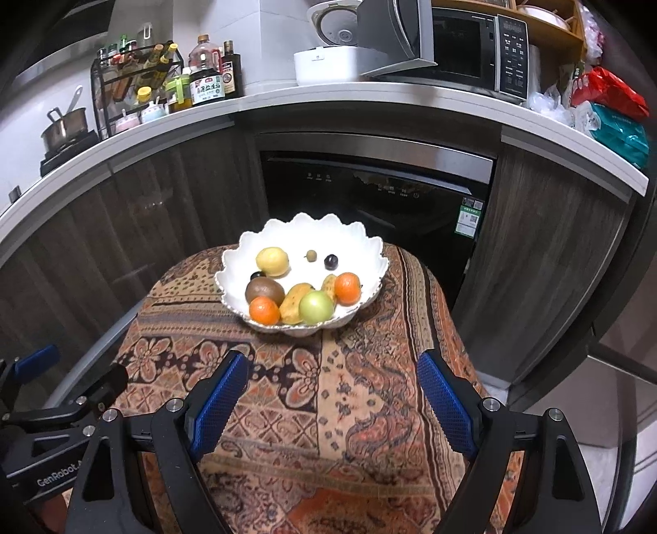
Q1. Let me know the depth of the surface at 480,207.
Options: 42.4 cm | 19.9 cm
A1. 42.4 cm

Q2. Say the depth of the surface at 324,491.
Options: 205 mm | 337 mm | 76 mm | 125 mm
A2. 205 mm

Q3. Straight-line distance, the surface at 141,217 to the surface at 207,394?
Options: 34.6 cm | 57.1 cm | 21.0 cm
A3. 57.1 cm

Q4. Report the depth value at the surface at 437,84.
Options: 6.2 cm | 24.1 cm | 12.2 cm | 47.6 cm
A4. 47.6 cm

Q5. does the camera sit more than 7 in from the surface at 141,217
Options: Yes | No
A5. Yes

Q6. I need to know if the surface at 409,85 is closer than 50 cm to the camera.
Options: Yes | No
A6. Yes

